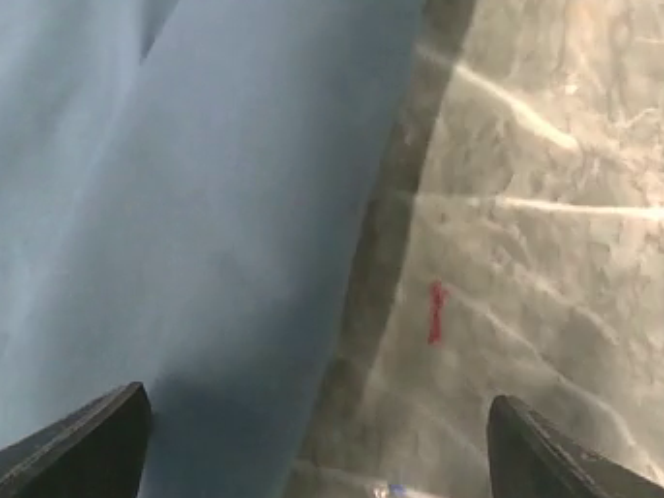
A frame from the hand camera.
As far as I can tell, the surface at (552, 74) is 20.5 centimetres from the camera.
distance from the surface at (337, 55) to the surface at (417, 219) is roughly 5.1 centimetres
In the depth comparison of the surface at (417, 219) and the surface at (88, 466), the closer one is the surface at (88, 466).
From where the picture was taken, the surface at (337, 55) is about 17.6 centimetres away.
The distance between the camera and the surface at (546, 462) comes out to 10.4 centimetres.
